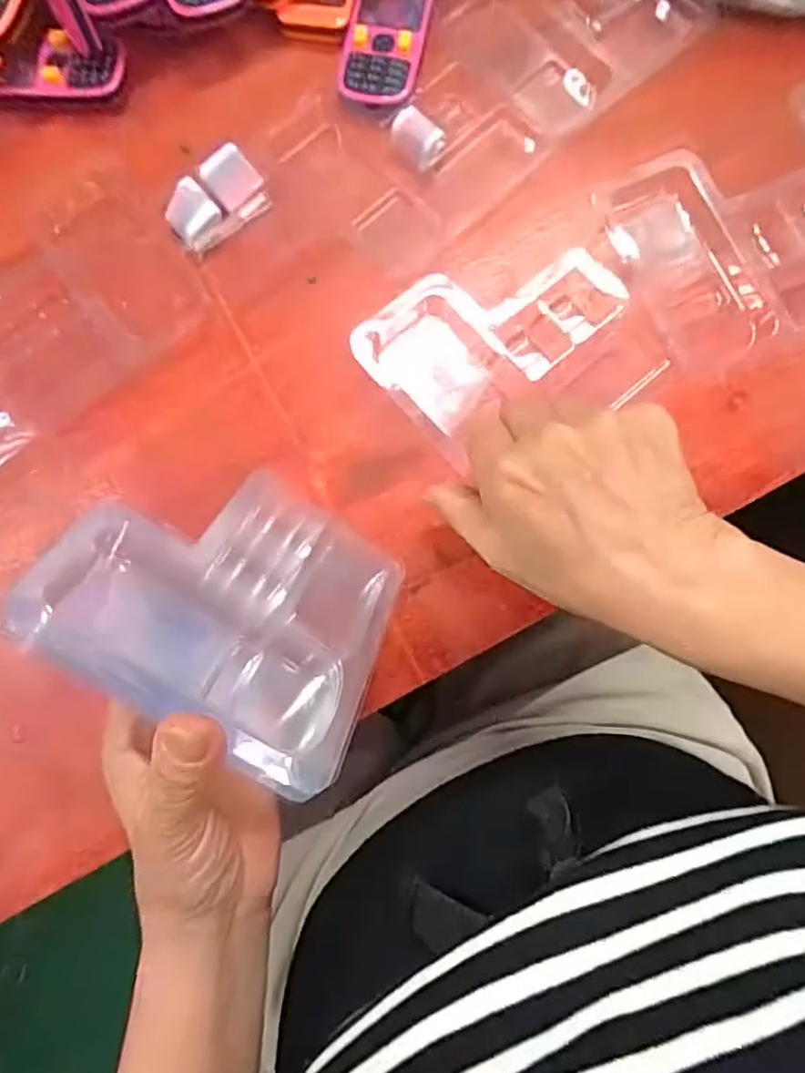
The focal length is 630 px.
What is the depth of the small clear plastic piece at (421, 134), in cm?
35.2
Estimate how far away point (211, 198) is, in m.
0.34
